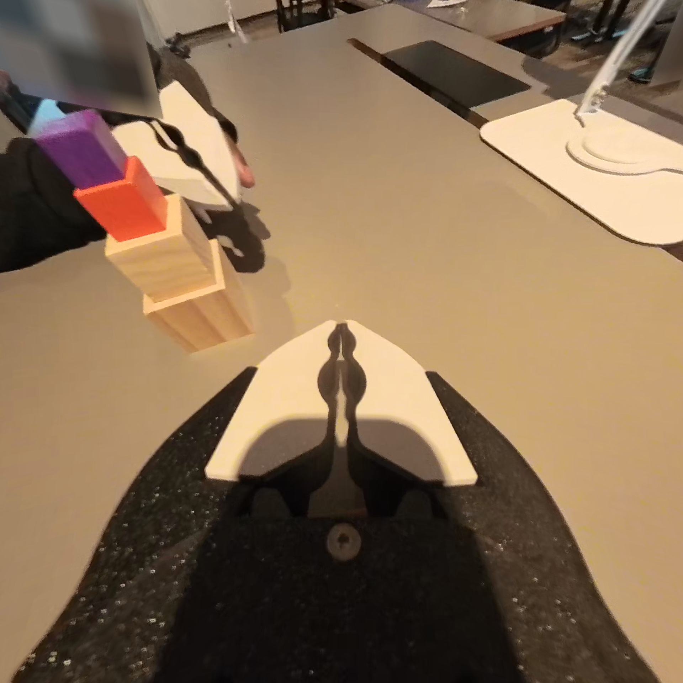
Input: Any idea how far the point at (117,411) is from the point at (217,232), in cm? Digits only.
Output: 18.3
Input: Does the point at (437,571) fall at a range of less than 2.5 cm from the camera? (Y/N)
Output: N
Input: Tell me how far into the scene the point at (270,30) sits, measured from the camera. (Unit: cm) Digits only.
Output: 442.9
Input: Estimate how far the point at (270,30) lies from the point at (437,571) in the physical scene. (Unit: cm) Digits only.
Output: 662.5
